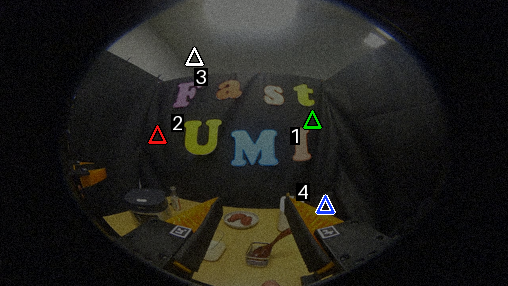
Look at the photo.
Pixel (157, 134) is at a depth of 40 in.
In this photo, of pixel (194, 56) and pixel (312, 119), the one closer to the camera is pixel (312, 119).
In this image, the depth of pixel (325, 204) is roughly 32 in.
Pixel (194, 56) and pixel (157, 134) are 107 in apart.
